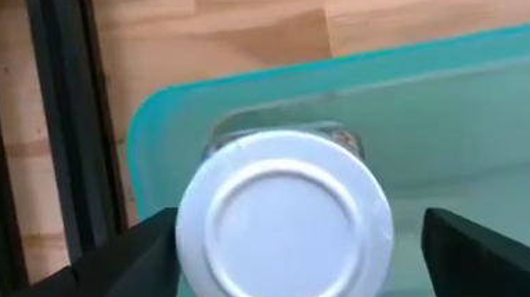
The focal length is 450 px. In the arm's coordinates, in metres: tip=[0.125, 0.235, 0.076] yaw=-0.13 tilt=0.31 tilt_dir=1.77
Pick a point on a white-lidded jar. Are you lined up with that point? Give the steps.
White-lidded jar: at (282, 235)
Spot straight below the gripper: (307, 226)
Offset right in the picture ~ -0.004 m
Offset up in the picture ~ 0.002 m
Picture right, in the arm's axes = (cos(yaw), sin(yaw)) = (cos(-0.13), sin(-0.13)) = (0.992, -0.130)
Picture up, in the arm's axes = (-sin(yaw), cos(yaw)) = (0.130, 0.992)
Move = offset right * picture right + offset up * picture up = -0.004 * (0.992, -0.130) + 0.002 * (0.130, 0.992) = (-0.004, 0.003) m
Target = tip + move = (0.125, 0.235) + (-0.004, 0.003) = (0.121, 0.238) m
Distance to move = sqrt((-0.004)**2 + 0.003**2) = 0.005 m
Lined up (within 0.02 m)? 0.005 < 0.02, so yes
